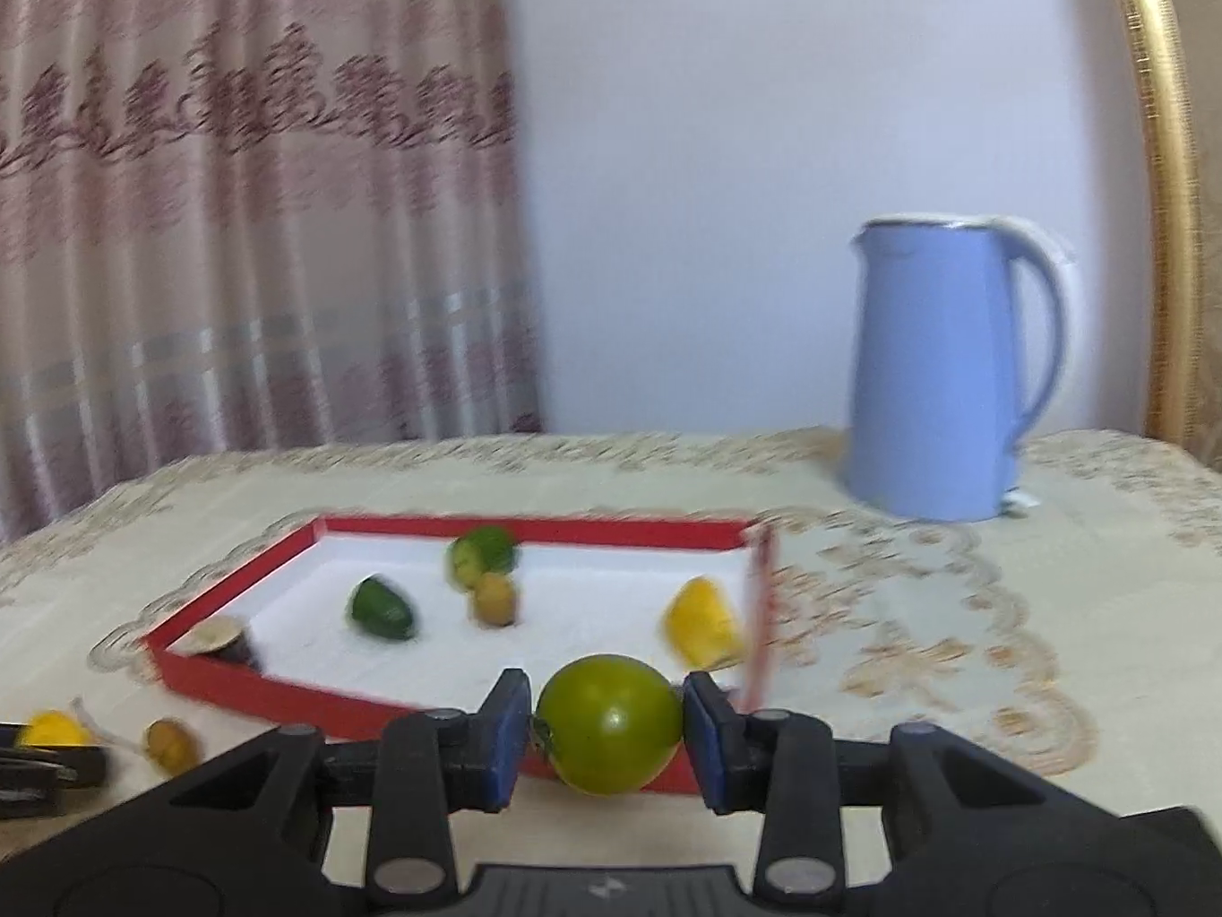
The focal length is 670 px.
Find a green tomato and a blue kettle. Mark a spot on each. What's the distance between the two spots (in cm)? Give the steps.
Green tomato: at (610, 722), depth ≈ 12.2 cm
Blue kettle: at (953, 371), depth ≈ 43.1 cm
Difference across the image ≈ 29.2 cm
Depth difference = 43.1 − 12.2 = 30.9 cm
Distance = √(difference across the image² + depth difference²) = √(29.2² + 30.9²) = 42.5 cm
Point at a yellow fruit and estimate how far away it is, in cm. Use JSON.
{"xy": [53, 730], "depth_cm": 21.4}
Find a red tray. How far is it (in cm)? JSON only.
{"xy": [286, 685], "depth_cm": 26.6}
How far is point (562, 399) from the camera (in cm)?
150.5
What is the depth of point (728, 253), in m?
1.198
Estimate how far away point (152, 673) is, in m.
0.329
